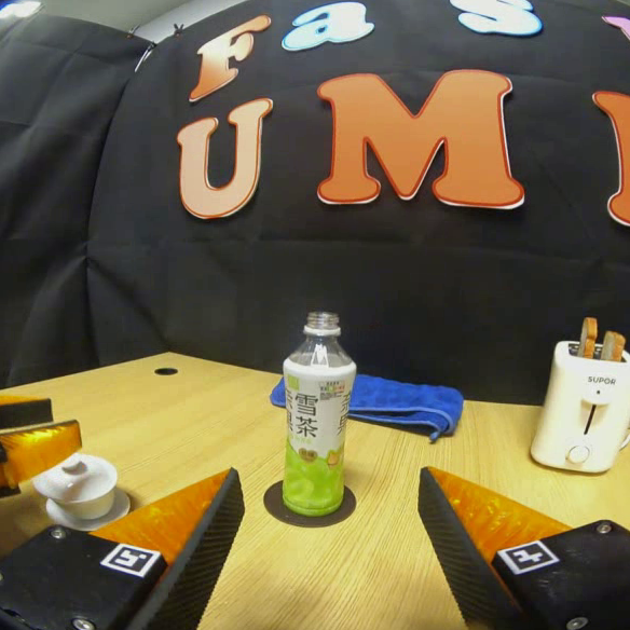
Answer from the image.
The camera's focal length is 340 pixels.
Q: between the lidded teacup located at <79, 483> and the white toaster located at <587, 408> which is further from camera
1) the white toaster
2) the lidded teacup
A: 1
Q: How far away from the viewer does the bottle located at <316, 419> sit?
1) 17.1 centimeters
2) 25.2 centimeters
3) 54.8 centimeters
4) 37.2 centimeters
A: 2
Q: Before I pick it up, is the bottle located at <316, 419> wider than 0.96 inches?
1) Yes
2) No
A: 1
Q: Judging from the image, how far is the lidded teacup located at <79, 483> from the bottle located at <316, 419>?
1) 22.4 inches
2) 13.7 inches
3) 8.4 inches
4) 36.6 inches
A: 3
